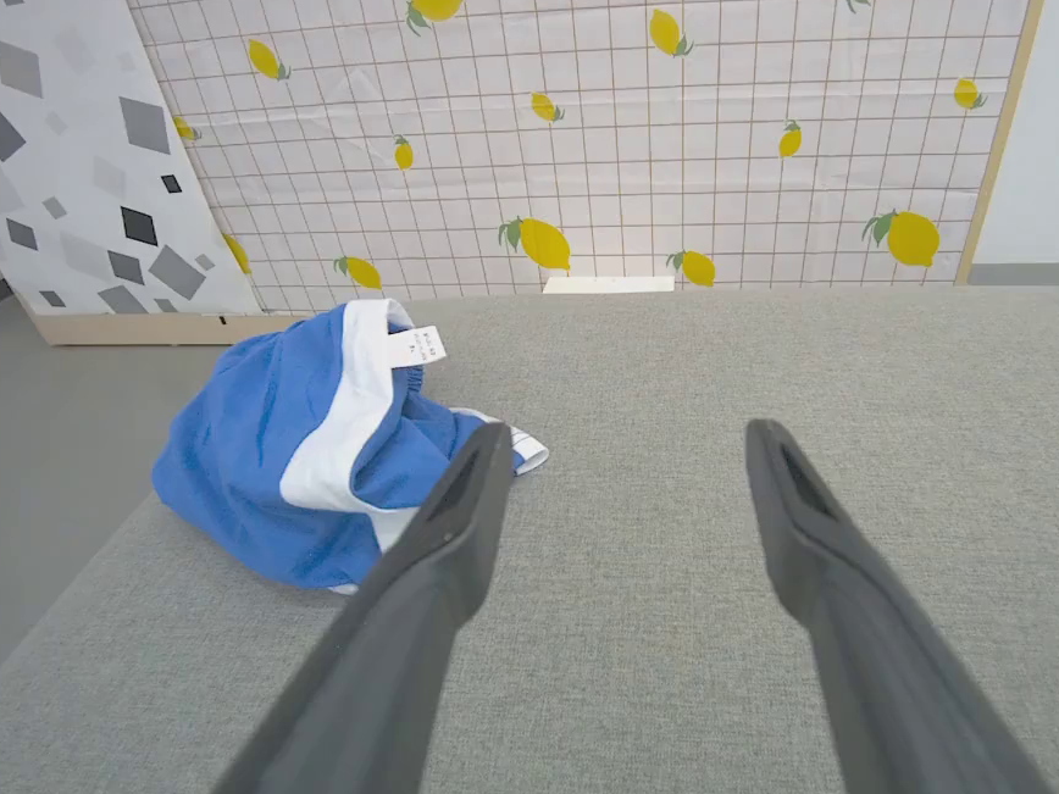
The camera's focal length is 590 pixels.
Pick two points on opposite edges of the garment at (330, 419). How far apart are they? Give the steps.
Real size ≈ 14.2 cm
Edge pixels: (230, 551), (409, 317)
Size in pixels = sqrt((409 - 230)^2 + (551 - 317)^2) = 295 px
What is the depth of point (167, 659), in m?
0.256
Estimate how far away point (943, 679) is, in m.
0.060
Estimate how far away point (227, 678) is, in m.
0.245
